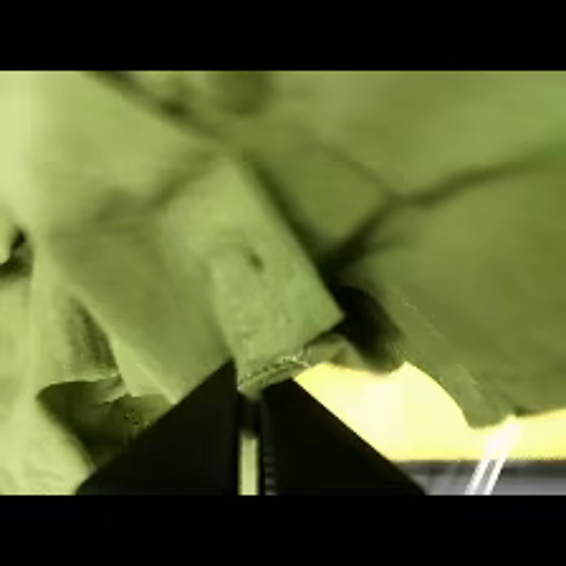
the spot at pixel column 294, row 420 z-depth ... 4.6 inches
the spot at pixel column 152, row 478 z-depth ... 4.0 inches
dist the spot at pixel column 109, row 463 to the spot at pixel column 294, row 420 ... 1.4 inches
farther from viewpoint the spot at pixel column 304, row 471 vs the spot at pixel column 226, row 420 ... The spot at pixel column 226, row 420
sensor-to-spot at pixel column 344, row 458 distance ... 4.0 inches
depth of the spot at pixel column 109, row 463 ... 4.2 inches
